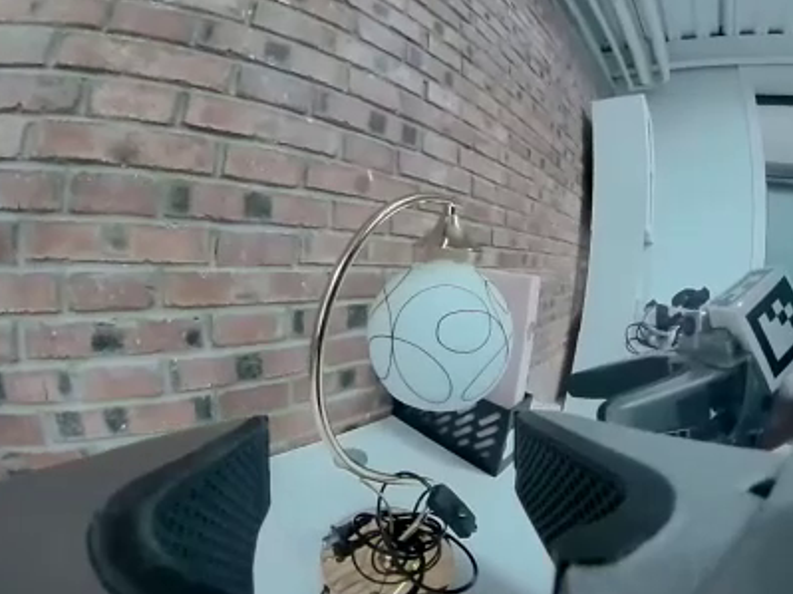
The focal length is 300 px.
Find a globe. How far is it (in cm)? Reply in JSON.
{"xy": [438, 326], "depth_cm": 21.2}
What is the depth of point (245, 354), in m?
0.406
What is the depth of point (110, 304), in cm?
28.5
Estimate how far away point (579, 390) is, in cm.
25.8
